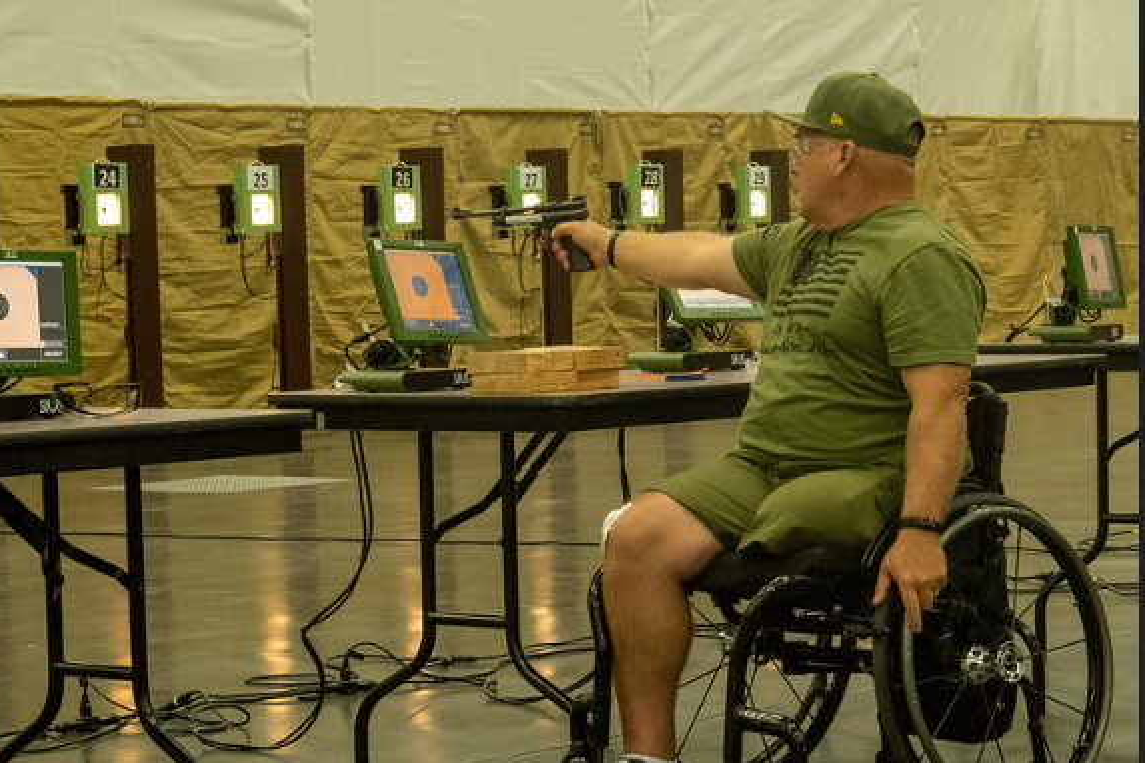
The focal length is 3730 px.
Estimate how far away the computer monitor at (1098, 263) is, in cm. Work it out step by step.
Endpoints: (1085, 225), (1099, 310)
Actual span ~ 30.8 cm
Apparent span = sqrt((1099 - 1085)**2 + (310 - 225)**2) = 86 px
Distance = focal length * actual span / apparent span = 3730 * 30.8 / 86 = 1335.9 cm
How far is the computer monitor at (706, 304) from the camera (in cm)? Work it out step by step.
Endpoints: (665, 306), (765, 309)
Actual span ~ 28.7 cm
Apparent span = sqrt((765 - 665)**2 + (309 - 306)**2) = 100 px
Distance = focal length * actual span / apparent span = 3730 * 28.7 / 100 = 1070.5 cm
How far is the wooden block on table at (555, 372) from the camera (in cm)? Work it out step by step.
Endpoints: (466, 367), (623, 367)
Actual span ~ 31.7 cm
Apparent span = 623 - 466 = 157 px
Distance = focal length * actual span / apparent span = 3730 * 31.7 / 157 = 753.1 cm
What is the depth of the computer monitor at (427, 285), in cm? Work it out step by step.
Endpoints: (368, 240), (486, 340)
Actual span ~ 36.8 cm
Apparent span = sqrt((486 - 368)**2 + (340 - 240)**2) = 155 px
Distance = focal length * actual span / apparent span = 3730 * 36.8 / 155 = 885.6 cm
